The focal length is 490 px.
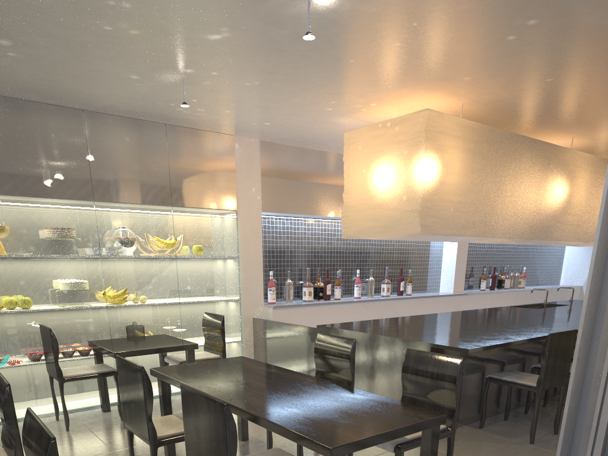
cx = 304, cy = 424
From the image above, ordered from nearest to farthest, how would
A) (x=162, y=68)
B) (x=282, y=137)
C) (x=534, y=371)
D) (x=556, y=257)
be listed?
(x=162, y=68), (x=534, y=371), (x=282, y=137), (x=556, y=257)

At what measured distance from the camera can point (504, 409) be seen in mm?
2211

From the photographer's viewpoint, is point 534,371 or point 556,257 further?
point 556,257

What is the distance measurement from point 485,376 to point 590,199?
135cm

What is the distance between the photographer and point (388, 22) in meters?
1.23

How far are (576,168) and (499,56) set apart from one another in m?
1.26

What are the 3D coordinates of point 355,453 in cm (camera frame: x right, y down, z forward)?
(19, 11, 175)

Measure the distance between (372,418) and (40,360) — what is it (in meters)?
1.64

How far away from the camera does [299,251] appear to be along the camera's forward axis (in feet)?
9.54

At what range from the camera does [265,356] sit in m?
2.66

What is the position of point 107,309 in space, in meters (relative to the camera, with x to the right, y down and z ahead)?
(-0.88, -0.52, 2.20)

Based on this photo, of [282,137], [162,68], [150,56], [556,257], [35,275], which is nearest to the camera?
[150,56]

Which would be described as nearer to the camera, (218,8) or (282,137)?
(218,8)

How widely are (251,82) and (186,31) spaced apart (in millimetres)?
411

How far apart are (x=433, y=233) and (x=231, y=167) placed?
1.11m

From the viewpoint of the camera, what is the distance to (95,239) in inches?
82.5

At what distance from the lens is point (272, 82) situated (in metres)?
1.66

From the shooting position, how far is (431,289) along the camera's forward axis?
3729 mm

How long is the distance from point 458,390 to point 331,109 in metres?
1.36

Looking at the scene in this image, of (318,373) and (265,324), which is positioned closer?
(318,373)

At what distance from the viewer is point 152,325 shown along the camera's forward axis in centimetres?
234

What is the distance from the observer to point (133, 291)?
2.25 m

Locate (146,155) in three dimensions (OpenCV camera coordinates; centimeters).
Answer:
(-69, -117, 214)
